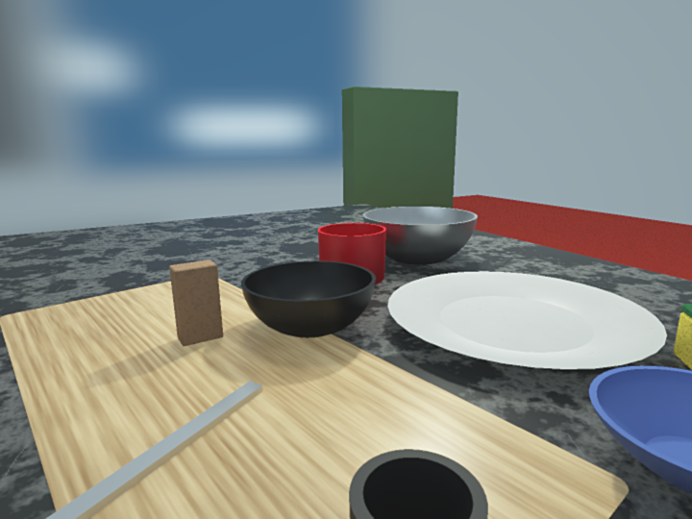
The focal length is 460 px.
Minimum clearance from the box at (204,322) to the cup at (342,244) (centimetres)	15.4 centimetres
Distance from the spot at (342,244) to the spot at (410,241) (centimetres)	9.9 centimetres
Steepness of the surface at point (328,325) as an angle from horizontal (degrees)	55 deg
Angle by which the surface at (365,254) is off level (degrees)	89 deg
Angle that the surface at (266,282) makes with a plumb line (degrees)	18 deg
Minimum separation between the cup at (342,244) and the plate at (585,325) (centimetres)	5.3 centimetres
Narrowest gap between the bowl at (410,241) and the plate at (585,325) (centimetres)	5.9 centimetres
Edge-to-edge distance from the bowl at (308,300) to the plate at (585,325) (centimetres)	1.9 centimetres
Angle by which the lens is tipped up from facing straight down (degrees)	75 deg
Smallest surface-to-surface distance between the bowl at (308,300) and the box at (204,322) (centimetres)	1.7 centimetres
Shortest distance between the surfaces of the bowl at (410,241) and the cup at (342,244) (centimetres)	1.0 centimetres
